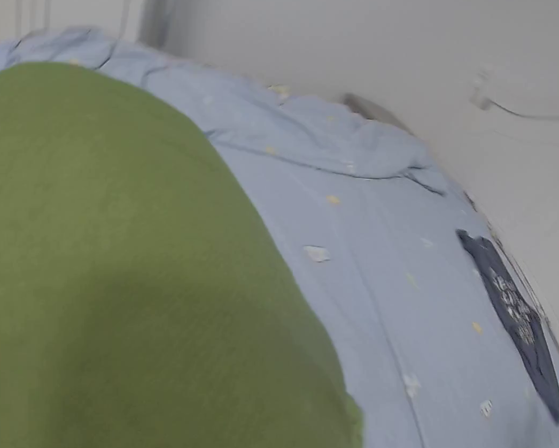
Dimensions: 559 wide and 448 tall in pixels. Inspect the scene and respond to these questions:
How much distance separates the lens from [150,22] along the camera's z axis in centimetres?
99.8

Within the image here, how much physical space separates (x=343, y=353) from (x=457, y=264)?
1.789 ft

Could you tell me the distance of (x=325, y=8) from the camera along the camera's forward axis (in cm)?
127.1

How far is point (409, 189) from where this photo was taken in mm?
915

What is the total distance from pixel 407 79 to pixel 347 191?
151.5cm

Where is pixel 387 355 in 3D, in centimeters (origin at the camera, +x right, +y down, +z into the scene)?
(16.9, 19.6, 38.7)

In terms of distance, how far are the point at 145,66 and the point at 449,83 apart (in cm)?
155.0

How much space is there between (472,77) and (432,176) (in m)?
0.755

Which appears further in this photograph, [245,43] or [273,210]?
[245,43]

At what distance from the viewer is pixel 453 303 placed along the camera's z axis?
57.3 centimetres

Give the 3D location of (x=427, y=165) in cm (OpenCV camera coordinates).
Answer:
(58.4, -23.0, 102.8)

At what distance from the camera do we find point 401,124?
167.1cm

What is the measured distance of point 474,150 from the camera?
4.055ft

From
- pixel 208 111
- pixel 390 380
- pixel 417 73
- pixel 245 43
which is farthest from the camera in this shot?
pixel 417 73

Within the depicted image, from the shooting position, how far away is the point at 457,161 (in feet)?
4.330

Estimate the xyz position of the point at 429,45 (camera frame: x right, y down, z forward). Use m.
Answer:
(0.954, -1.090, 1.449)

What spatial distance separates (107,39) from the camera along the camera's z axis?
0.583 m

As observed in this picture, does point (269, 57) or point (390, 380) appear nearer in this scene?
point (390, 380)

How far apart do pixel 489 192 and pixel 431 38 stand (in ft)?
3.310

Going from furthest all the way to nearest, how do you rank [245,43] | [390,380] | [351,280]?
[245,43] → [351,280] → [390,380]

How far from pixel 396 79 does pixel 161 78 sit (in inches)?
64.63

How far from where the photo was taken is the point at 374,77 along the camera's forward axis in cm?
164.1

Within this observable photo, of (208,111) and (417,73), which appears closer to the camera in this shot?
(208,111)
